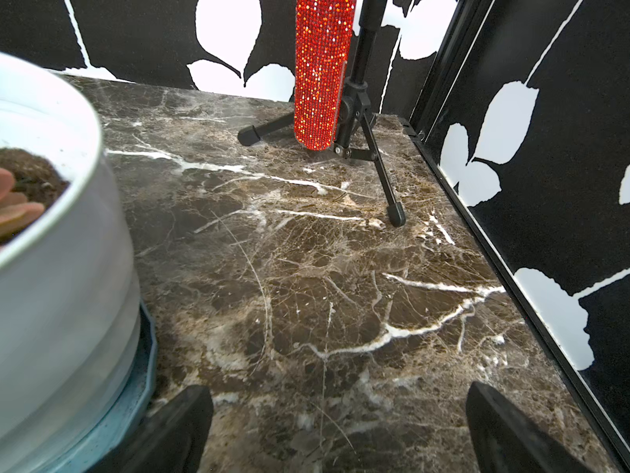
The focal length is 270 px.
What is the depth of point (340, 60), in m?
0.186
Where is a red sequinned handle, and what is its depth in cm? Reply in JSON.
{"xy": [324, 17], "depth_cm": 16.4}
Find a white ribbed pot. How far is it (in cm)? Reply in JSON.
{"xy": [49, 298], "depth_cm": 6.4}
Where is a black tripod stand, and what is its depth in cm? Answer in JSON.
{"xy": [356, 115], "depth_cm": 25.8}
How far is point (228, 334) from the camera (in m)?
0.167
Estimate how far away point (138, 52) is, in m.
0.325
